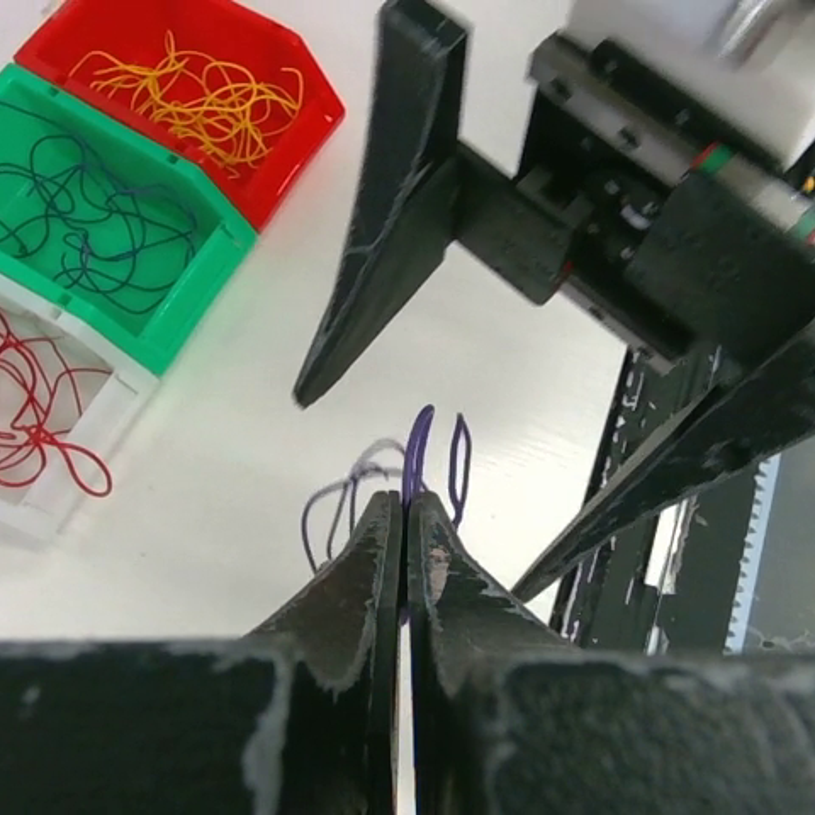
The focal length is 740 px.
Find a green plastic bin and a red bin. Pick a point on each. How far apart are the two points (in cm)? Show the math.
Green plastic bin: pixel (106, 262), depth ≈ 51.2 cm
Red bin: pixel (247, 43), depth ≈ 50.9 cm
Difference in the image plane ≈ 18.2 cm
Depth difference = 51.2 − 50.9 = 0.3 cm
Straight-line distance = √(difference in the image plane² + depth difference²) = √(18.2² + 0.3²) = 18.2 cm
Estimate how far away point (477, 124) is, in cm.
58.4
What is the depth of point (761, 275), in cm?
15.7
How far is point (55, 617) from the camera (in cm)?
45.8
